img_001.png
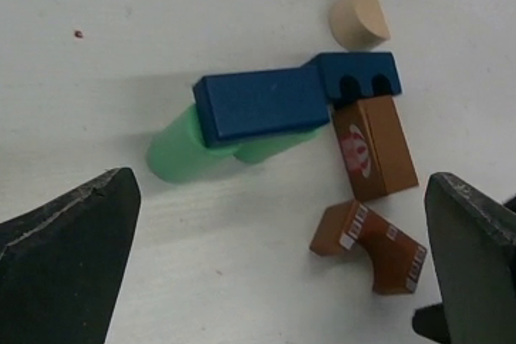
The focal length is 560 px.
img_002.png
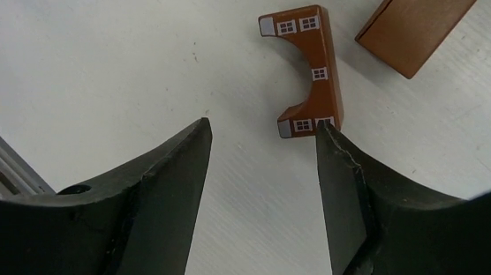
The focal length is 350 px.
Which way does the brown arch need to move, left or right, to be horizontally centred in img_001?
Left

